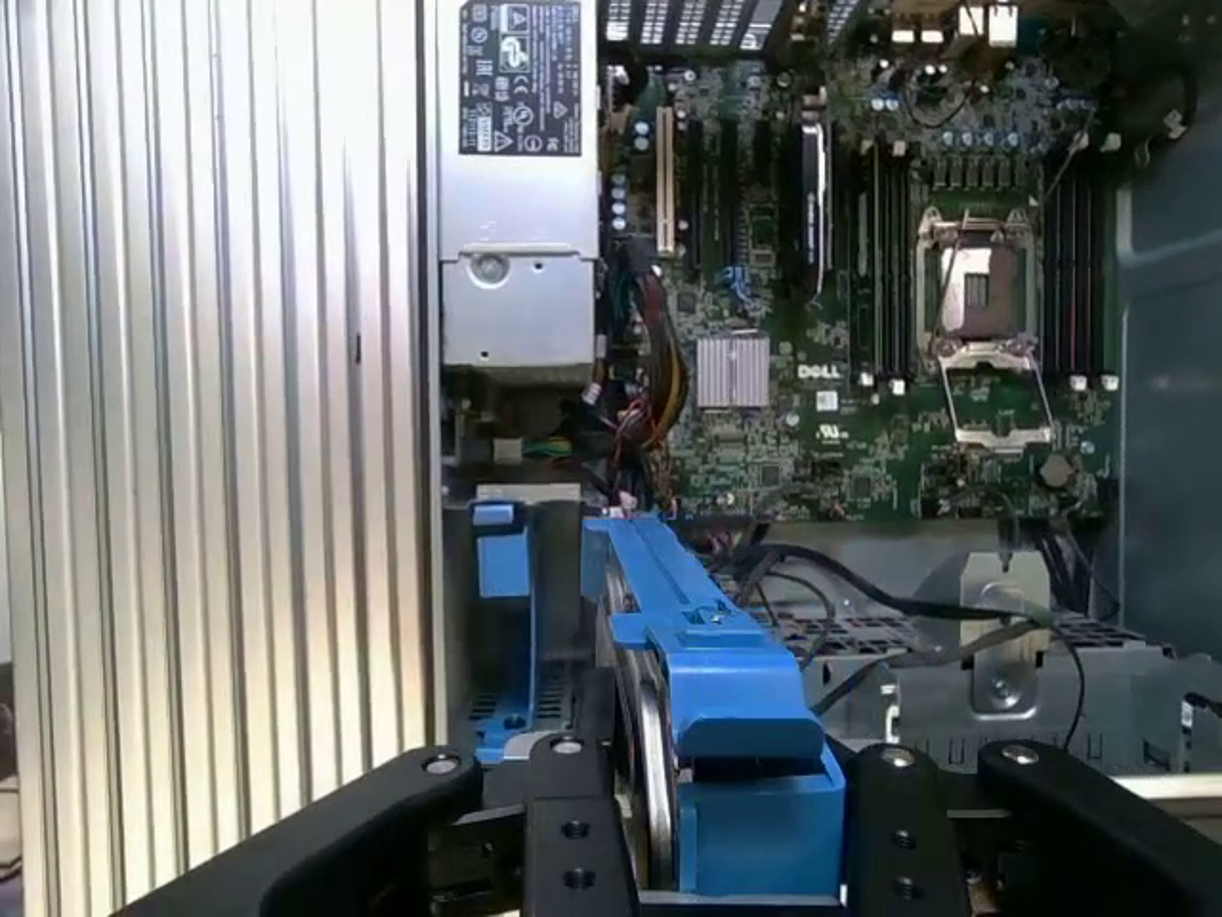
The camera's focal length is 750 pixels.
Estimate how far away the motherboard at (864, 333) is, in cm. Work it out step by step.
Actual size ≈ 29.0 cm
Opposite edges: (858, 51), (869, 521)
Size in the image = √((869 - 858)² + (521 - 51)²) = 470 px
Distance from the camera = focal length × actual size / size in the image = 750 × 29.0 / 470 = 46.3 cm
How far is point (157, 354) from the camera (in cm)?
47.0
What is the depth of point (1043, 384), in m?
0.469
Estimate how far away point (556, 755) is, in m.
0.101
